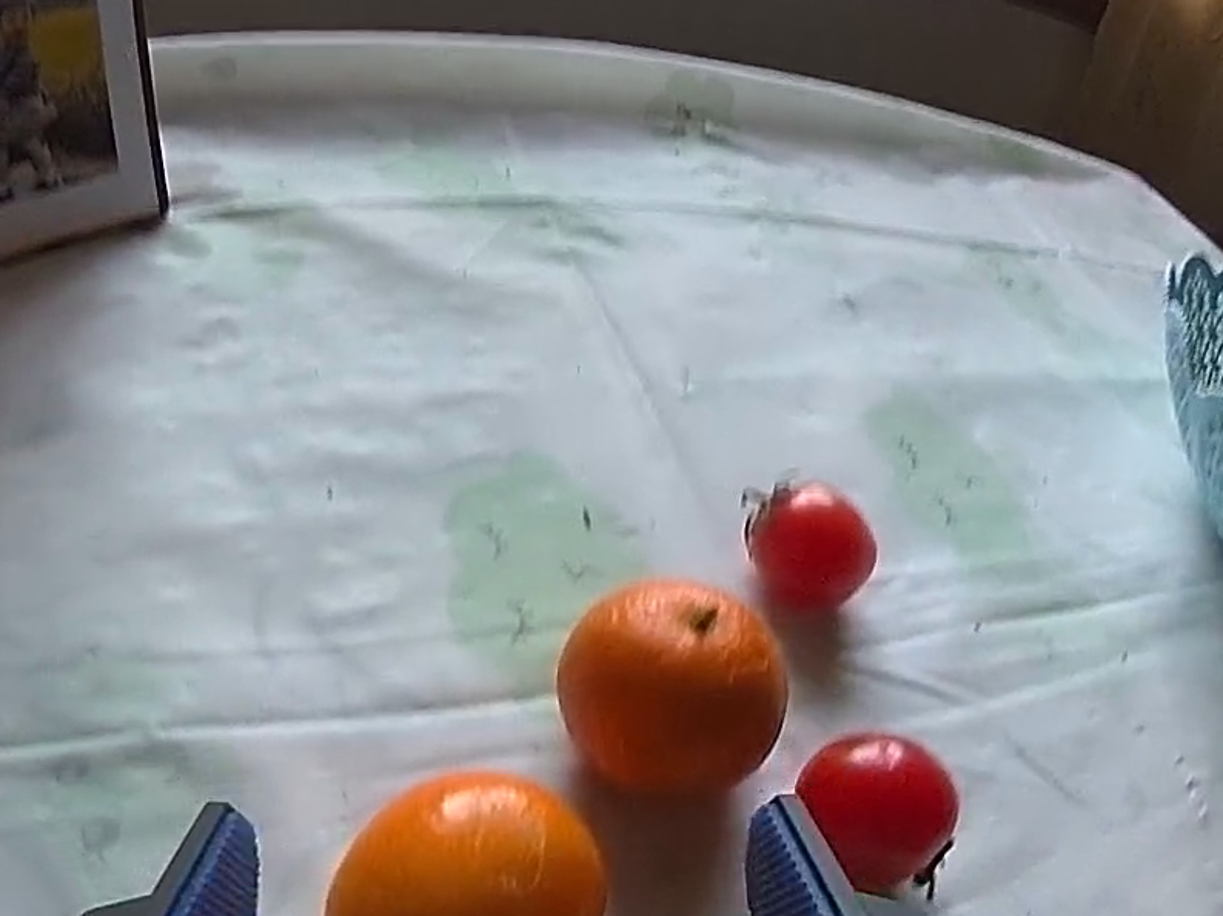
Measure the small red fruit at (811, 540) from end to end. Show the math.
Physical size ≈ 2.7 cm
Edge pixels: (811, 482), (811, 608)
Size in pixels = 608 - 482 = 126 px
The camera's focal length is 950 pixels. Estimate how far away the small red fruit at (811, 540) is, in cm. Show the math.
Distance = focal length × physical size / size in pixels = 950 × 2.7 / 126 = 20.4 cm
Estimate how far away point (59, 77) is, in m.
0.235
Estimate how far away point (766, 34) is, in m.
0.653
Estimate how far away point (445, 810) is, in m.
0.128
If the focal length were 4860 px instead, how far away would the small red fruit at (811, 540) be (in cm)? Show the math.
Distance = focal length × physical size / size in pixels = 4860 × 2.7 / 126 = 104.1 cm
